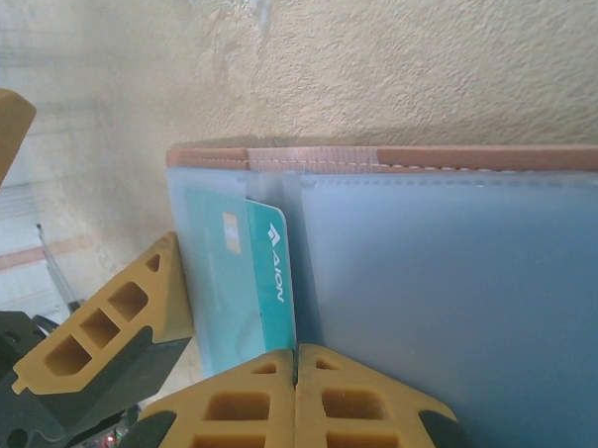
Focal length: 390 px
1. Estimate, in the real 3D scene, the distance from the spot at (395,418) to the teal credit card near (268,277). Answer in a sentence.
Taking depth into account, the spot at (395,418) and the teal credit card near (268,277) are 47 millimetres apart.
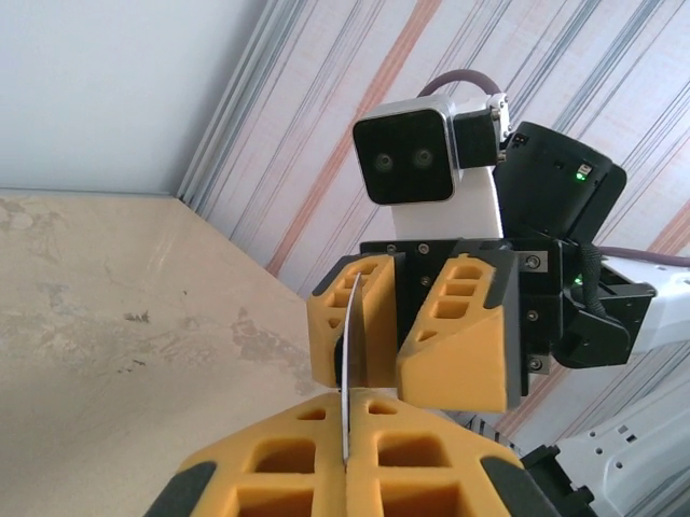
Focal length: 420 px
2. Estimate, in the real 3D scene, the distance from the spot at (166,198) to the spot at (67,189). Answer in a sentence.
Taking depth into account, the spot at (166,198) and the spot at (67,189) are 167 millimetres apart.
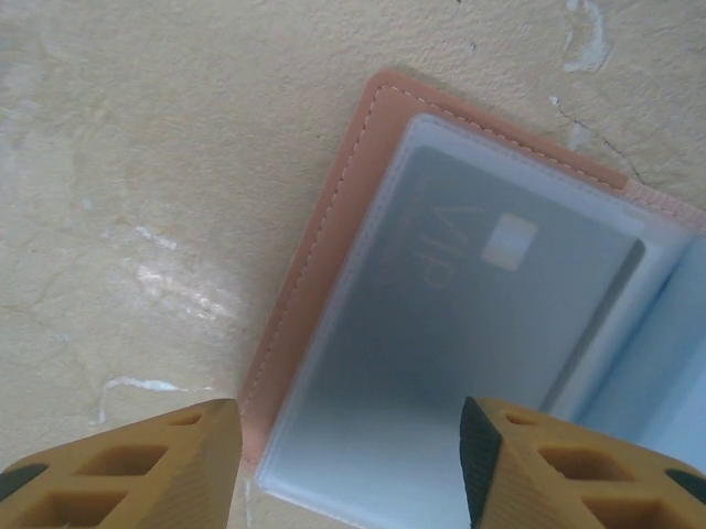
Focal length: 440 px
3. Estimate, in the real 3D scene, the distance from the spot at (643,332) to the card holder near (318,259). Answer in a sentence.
Taking depth into account, the spot at (643,332) and the card holder near (318,259) are 75 millimetres apart.
